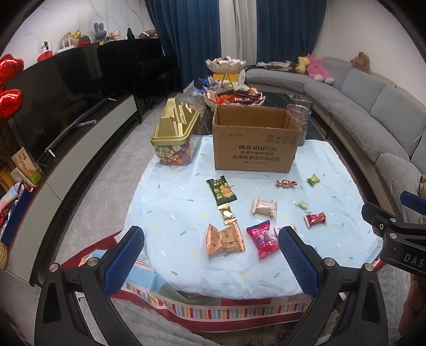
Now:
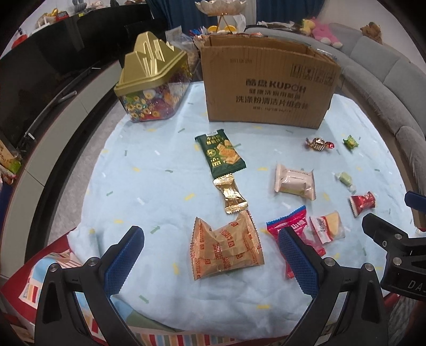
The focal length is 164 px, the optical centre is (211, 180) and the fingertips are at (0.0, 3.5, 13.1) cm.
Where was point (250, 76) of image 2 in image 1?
[241, 143]
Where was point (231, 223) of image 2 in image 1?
[227, 227]
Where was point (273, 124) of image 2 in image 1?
[256, 171]
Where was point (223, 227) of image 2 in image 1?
[223, 229]
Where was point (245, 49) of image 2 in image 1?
[239, 128]
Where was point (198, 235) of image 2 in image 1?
[210, 232]
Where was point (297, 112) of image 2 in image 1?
[272, 163]
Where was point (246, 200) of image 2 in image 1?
[235, 217]
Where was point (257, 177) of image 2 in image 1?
[243, 204]
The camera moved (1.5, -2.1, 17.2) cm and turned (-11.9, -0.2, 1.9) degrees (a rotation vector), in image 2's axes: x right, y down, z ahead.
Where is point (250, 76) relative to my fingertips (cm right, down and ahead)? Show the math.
Same point in image 1: (241, 143)
Lens distortion: too large to triangulate
Depth by eye ≈ 20.9 cm
Right of the camera ≈ 6.1 cm
Down from the camera ≈ -16.0 cm
Offset = (right, down, depth) - fingertips = (6.1, -16.0, 20.9) - (0.0, 3.5, 13.1) = (6.1, -19.5, 7.8) cm
Between the fingers? no
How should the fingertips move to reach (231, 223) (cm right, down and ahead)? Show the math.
Same point in image 1: (227, 227)
Lens distortion: small
Without the rotation = (227, 227) rotated by (11.9, 0.2, -1.9) degrees = (228, 191)
Shift in y = 191 - 223 = -32 px
Pixels from centre = 191 - 180 = 11 px
Depth = (focal length * move down - pixels from centre * move ahead) / shift = (164 * (-2.1) - 11 * 17.2) / (-32) = (-344.4 - 189.2) / (-32) = -533.6 / (-32) = 16.7 cm
Right of the camera ≈ 2.2 cm
Down from the camera ≈ 4.5 cm
Offset = (right, down, depth) - fingertips = (2.2, 4.5, 16.7) - (0.0, 3.5, 13.1) = (2.2, 1.0, 3.6) cm
Between the fingers? no
